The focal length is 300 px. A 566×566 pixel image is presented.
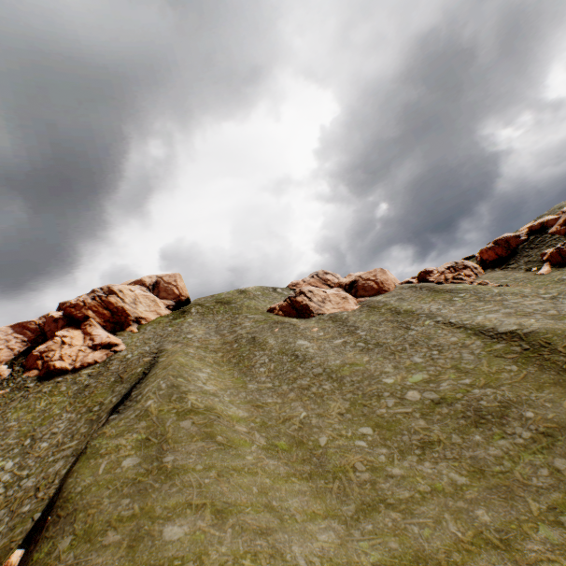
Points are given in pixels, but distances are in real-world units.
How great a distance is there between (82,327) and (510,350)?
216 feet

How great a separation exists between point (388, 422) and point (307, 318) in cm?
3110

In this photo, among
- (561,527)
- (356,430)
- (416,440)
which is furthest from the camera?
(356,430)

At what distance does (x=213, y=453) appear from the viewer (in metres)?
20.7

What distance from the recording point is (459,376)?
2608 centimetres

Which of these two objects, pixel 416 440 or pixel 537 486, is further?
pixel 416 440

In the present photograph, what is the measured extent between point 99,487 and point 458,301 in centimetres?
4458

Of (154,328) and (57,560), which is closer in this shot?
(57,560)

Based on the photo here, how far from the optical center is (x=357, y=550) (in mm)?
14022

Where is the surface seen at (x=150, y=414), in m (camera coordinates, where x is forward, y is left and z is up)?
(25.14, 11.15, -11.18)

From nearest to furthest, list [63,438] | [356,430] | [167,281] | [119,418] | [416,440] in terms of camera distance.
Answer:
[416,440] → [356,430] → [119,418] → [63,438] → [167,281]

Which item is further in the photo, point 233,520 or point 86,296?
point 86,296

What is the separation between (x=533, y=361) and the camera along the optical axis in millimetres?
24407

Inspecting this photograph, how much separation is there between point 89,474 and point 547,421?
30.1 metres

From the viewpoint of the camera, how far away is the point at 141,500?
55.2 ft

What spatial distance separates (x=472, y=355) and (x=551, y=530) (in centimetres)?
1680

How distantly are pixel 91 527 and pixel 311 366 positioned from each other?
23.1 metres

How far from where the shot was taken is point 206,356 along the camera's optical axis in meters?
41.7

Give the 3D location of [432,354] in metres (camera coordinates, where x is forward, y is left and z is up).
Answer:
(30.99, -15.72, -7.62)

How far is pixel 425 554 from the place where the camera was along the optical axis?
13505mm

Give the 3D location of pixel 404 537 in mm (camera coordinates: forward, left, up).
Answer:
(14441, -6022, -12634)

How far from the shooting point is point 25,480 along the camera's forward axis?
1107 inches

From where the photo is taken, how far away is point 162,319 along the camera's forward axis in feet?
208
